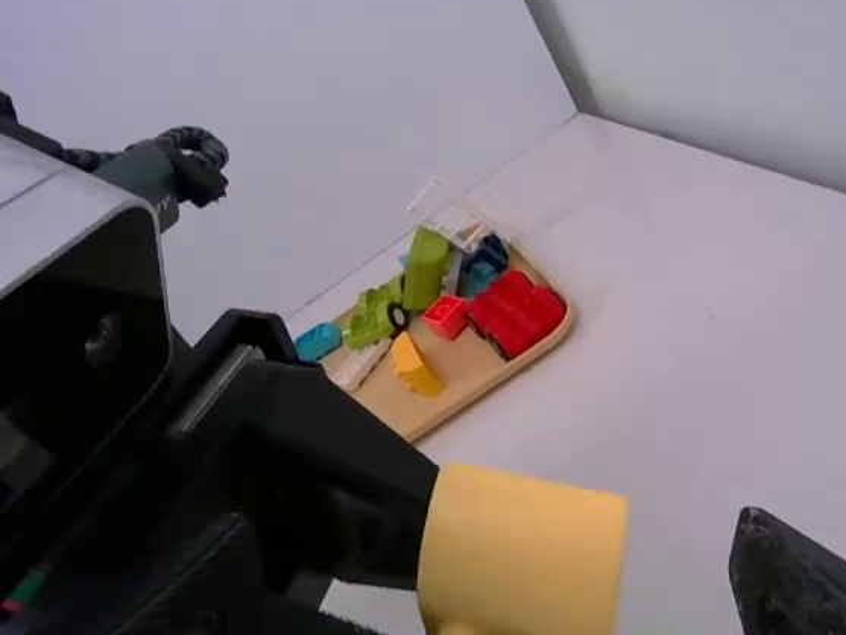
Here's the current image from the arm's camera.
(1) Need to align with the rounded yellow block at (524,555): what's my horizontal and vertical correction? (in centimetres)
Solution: right: 0.5 cm, down: 0.2 cm
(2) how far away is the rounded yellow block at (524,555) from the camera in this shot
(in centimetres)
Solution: ~9.5 cm
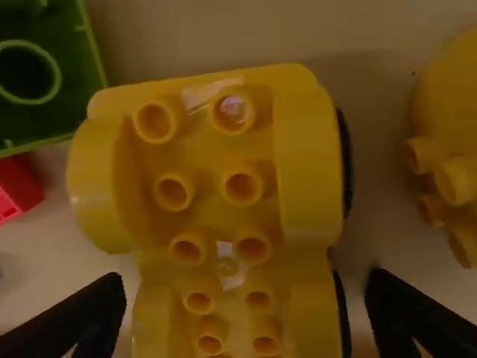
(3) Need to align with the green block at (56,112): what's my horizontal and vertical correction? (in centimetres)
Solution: left: 4.9 cm, up: 5.6 cm
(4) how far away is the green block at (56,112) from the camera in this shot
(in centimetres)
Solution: ~7.3 cm
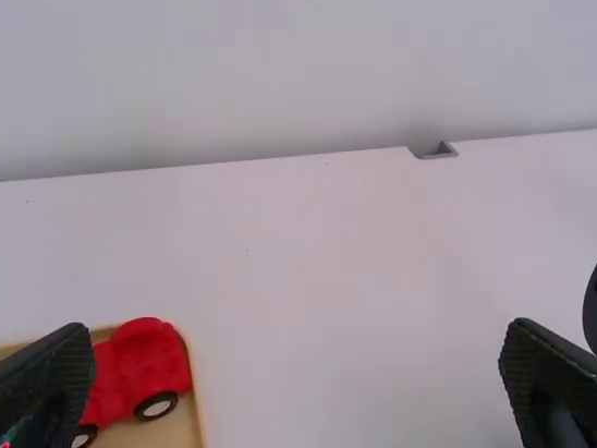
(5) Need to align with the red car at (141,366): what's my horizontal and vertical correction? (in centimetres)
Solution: left: 10.2 cm, down: 15.1 cm
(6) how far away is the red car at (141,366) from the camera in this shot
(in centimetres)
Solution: ~27.4 cm
